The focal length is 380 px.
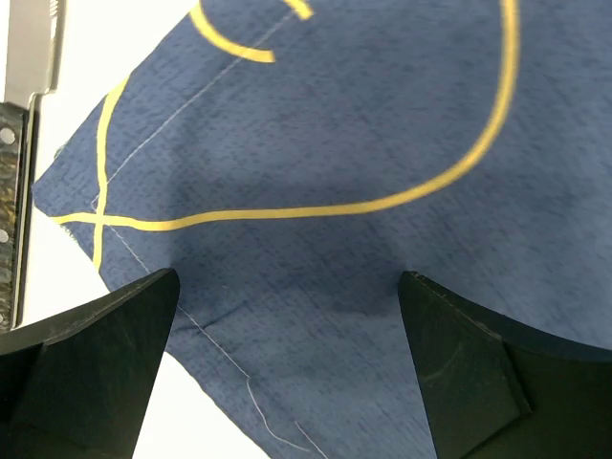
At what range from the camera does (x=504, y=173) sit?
129mm

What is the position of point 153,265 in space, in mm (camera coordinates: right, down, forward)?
(-63, 13, 158)

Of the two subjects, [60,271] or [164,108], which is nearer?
[164,108]

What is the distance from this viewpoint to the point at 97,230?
159mm

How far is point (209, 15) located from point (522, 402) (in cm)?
13.9

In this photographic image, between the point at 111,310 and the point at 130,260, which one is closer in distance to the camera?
the point at 111,310

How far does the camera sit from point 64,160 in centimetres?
15.0

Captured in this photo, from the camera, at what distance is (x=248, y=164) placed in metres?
0.14

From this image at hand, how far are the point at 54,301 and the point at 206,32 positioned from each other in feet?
0.47

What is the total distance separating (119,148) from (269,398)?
0.423ft

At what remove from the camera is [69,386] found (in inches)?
3.21

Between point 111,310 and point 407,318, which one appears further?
point 407,318

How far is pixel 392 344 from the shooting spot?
0.16 m

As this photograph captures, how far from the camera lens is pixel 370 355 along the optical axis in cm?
16.2

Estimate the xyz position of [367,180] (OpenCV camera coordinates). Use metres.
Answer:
(0.024, -0.020, 0.136)

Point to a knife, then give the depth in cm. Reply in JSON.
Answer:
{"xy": [14, 172], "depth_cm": 15.1}

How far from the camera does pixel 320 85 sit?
12.7 centimetres

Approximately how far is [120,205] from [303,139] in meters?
0.08
